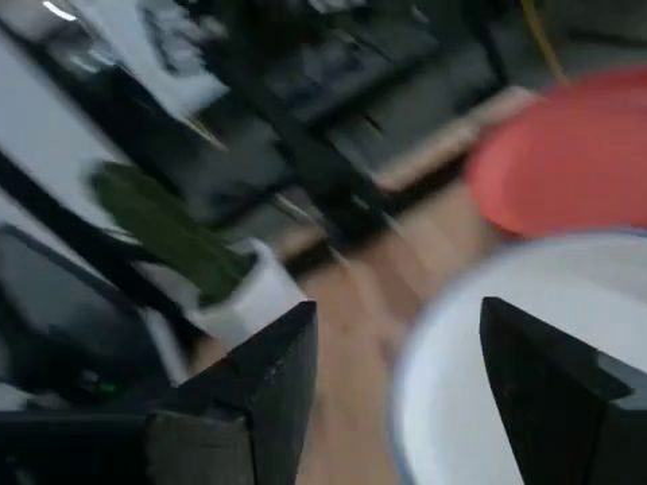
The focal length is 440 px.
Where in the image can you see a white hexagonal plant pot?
(243, 297)

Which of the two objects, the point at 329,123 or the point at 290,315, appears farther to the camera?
the point at 329,123

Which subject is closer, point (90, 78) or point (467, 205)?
point (467, 205)

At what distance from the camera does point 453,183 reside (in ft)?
2.393

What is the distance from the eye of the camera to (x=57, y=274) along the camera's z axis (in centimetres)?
175.9

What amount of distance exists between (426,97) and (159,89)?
1.995 m

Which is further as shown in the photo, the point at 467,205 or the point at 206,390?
the point at 467,205

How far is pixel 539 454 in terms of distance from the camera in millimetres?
74

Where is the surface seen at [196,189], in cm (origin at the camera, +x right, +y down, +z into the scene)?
(-39.1, -16.5, 138.6)

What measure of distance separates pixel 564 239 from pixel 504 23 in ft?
11.580

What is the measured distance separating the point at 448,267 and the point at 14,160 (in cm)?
61.9

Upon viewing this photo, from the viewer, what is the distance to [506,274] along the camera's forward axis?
0.930 ft

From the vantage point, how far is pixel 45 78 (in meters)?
3.340

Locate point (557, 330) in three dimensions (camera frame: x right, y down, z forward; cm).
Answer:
(4.5, 1.7, 8.0)

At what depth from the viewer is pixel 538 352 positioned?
2.85 inches

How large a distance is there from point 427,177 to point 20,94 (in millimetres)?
3453

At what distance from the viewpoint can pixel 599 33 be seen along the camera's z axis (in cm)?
256.0

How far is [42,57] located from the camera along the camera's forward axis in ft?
10.914
